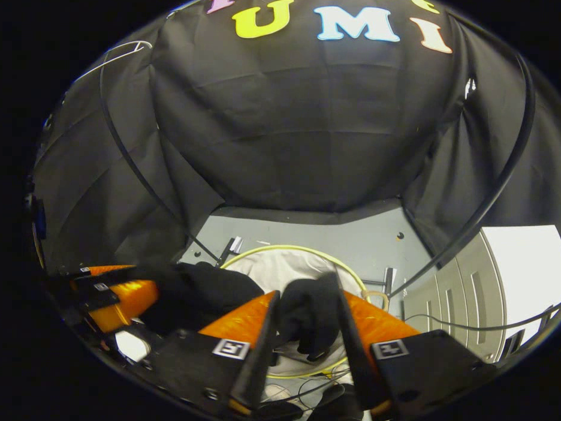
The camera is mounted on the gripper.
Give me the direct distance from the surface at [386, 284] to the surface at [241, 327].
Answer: Approximately 77.9 cm.
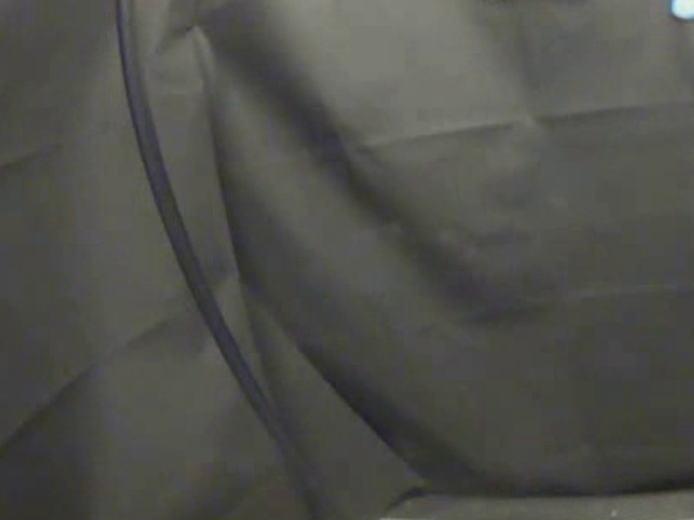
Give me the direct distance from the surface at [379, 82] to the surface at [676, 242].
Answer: Approximately 61.6 cm.
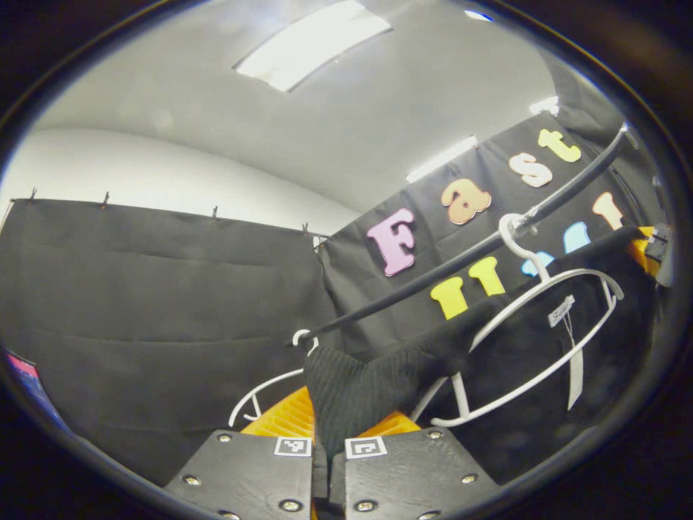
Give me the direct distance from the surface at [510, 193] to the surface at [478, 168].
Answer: Approximately 22.3 cm.
